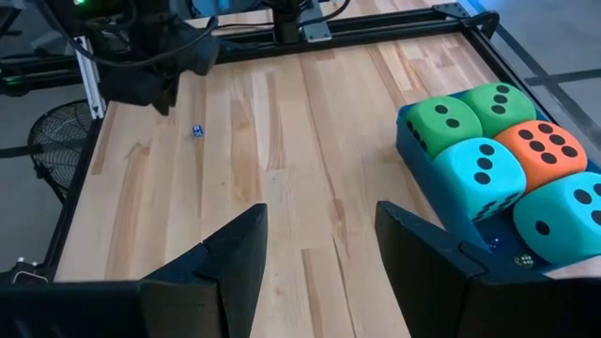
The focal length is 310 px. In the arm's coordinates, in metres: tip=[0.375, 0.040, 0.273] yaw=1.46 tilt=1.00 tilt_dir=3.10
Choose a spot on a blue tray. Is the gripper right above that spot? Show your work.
Blue tray: pixel (493, 235)
Spot straight below the gripper: (337, 336)
Error right in the image ≈ 0.203 m
Error up in the image ≈ 0.109 m
Image right, in the arm's axes = (cos(yaw), sin(yaw)) = (cos(1.46), sin(1.46)) = (0.111, 0.994)
Image up, in the arm's axes = (-sin(yaw), cos(yaw)) = (-0.994, 0.111)
Move = error right * image right + error up * image up = 0.203 * (0.111, 0.994) + 0.109 * (-0.994, 0.111) = (-0.086, 0.214) m
Target = tip + move = (0.375, 0.040) + (-0.086, 0.214) = (0.289, 0.254) m
Distance to move = sqrt((-0.086)^2 + 0.214^2) = 0.231 m
Lined up (within 0.02 m)? 0.231 >= 0.02, so no
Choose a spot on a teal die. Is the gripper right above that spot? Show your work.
Teal die: pixel (481, 170)
Spot straight below the gripper: (337, 336)
Error right in the image ≈ 0.177 m
Error up in the image ≈ 0.156 m
Image right, in the arm's axes = (cos(yaw), sin(yaw)) = (cos(1.46), sin(1.46)) = (0.111, 0.994)
Image up, in the arm's axes = (-sin(yaw), cos(yaw)) = (-0.994, 0.111)
Move = error right * image right + error up * image up = 0.177 * (0.111, 0.994) + 0.156 * (-0.994, 0.111) = (-0.135, 0.193) m
Target = tip + move = (0.375, 0.040) + (-0.135, 0.193) = (0.240, 0.233) m
Distance to move = sqrt((-0.135)^2 + 0.193^2) = 0.236 m
Lined up (within 0.02 m)? 0.236 >= 0.02, so no
